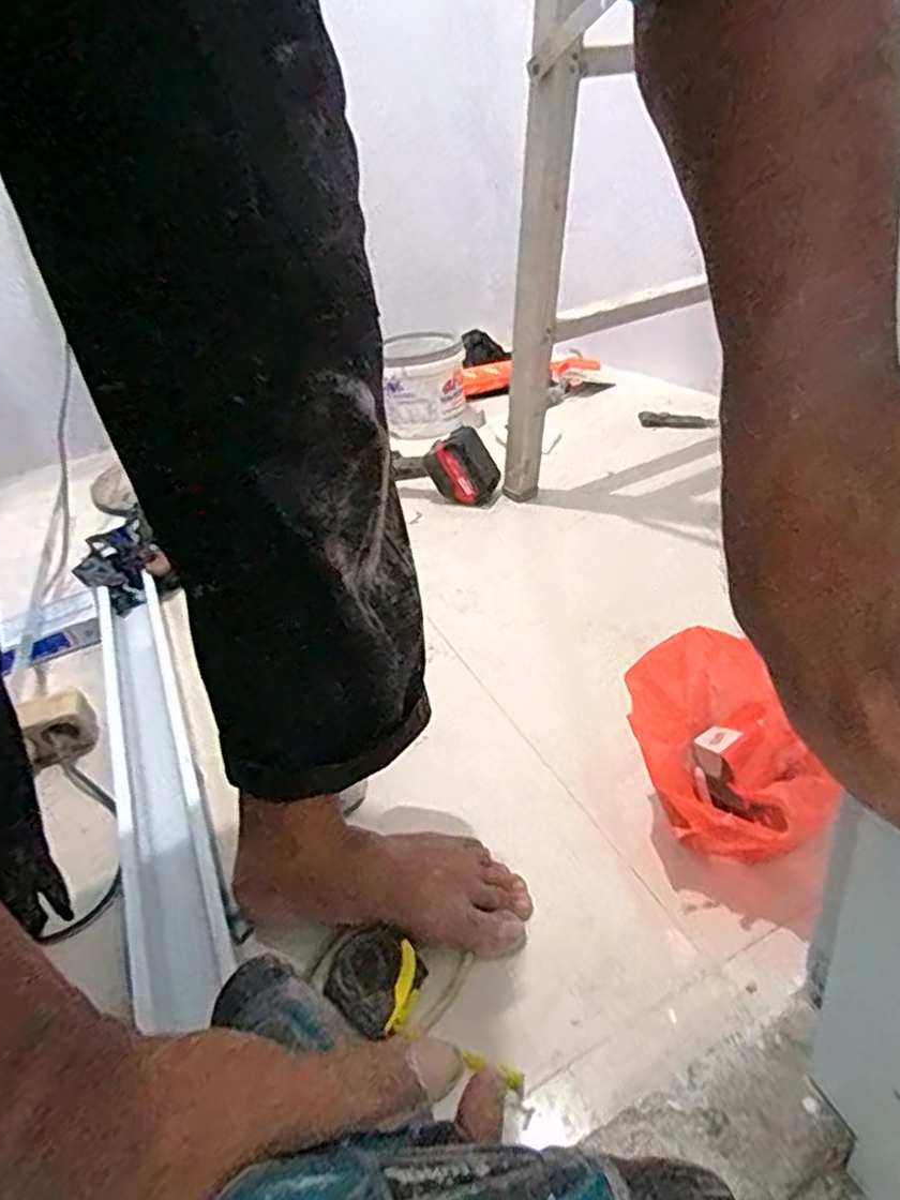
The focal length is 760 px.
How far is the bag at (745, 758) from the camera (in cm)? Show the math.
Edge pixels: (656, 645), (783, 855)
Physical size ≈ 21.3 cm
Size in the image = √((783 - 656)² + (855 - 645)²) = 245 px
Depth = focal length × physical size / size in the image = 760 × 21.3 / 245 = 66.1 cm
